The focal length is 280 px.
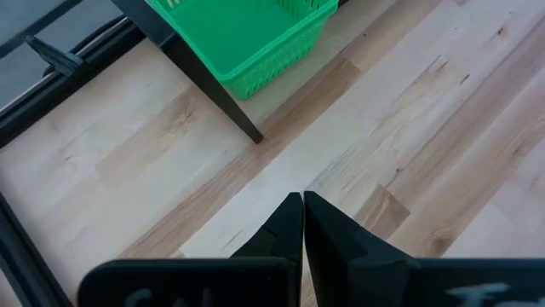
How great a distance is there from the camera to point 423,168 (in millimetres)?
276

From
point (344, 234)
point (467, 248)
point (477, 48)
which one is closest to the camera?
point (344, 234)

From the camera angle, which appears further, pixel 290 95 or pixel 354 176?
pixel 290 95

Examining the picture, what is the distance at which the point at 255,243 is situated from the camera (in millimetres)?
66

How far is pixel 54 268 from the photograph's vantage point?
26.8cm

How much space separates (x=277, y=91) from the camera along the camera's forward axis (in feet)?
1.014

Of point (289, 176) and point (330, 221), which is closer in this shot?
point (330, 221)

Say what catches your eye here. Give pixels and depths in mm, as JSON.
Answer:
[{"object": "shelf leg", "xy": [217, 89], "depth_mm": 172}, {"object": "green basket", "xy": [247, 38], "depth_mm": 315}]

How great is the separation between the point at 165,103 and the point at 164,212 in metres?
0.123

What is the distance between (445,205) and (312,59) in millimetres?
207

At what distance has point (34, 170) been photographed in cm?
29.8

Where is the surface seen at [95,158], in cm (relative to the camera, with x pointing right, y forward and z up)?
(-19.6, 29.8, -0.2)

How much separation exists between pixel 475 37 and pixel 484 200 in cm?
19.2

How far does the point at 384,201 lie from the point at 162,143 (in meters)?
0.238

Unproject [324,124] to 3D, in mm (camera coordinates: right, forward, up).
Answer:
(53, 295, 35)

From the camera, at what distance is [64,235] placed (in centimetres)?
27.6

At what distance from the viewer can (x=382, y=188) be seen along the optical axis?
272mm

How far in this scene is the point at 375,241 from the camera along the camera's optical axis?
0.066 m
